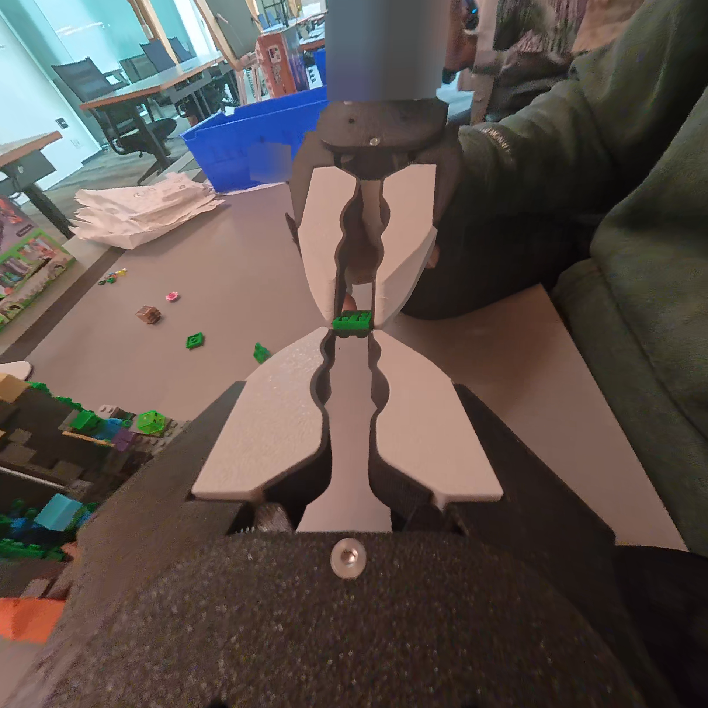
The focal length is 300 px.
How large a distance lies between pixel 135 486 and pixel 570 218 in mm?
388

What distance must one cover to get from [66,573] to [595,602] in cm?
24.2

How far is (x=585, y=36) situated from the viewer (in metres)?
0.533

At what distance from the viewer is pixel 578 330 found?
0.221 meters

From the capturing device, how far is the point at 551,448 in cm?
17.9

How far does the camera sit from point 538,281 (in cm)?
26.4

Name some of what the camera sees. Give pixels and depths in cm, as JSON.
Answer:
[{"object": "small green brick", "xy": [351, 321], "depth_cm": 13.4}, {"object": "grey table", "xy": [237, 245], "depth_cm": 42.8}]

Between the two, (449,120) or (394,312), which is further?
(449,120)

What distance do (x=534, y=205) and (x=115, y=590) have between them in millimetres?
364

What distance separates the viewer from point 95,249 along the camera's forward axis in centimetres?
52.2

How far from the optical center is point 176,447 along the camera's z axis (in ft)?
0.235

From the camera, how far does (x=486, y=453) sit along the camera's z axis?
72 mm

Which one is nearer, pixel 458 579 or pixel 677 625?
pixel 458 579

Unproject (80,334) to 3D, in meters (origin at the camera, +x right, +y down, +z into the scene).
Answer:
(-0.330, -0.023, 0.358)

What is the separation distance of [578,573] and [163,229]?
59.0cm

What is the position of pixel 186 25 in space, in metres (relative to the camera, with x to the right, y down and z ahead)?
(-2.654, -5.205, 4.703)

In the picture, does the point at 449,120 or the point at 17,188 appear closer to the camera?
the point at 449,120

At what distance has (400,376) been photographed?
97 millimetres
